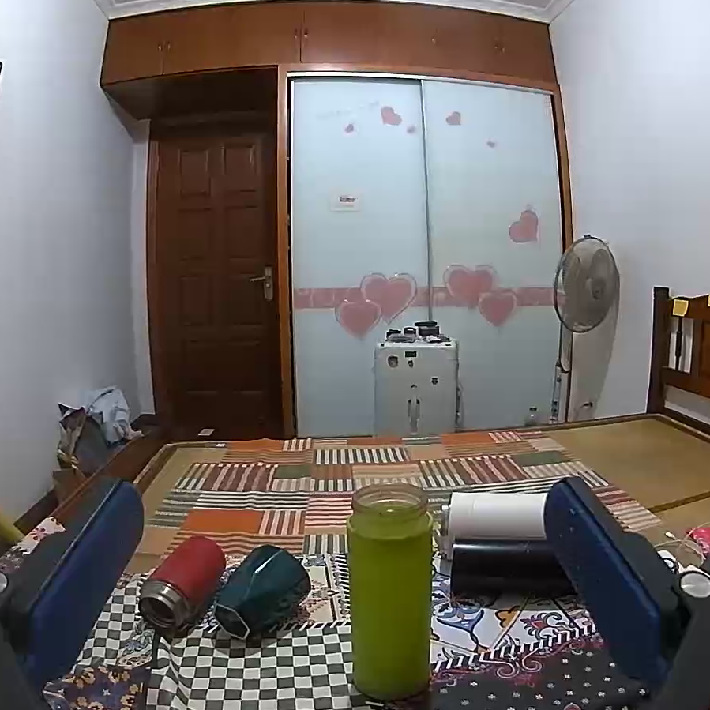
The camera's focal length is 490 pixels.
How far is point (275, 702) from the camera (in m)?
0.31
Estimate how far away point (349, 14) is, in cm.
221.5
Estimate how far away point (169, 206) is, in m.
2.89
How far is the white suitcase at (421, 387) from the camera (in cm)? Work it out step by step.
Real size ≈ 36.4 cm
Opposite edges: (374, 387), (457, 387)
Apparent size = 457 - 374 = 83 px
Depth = focal length × real size / apparent size = 490 × 36.4 / 83 = 214.9 cm
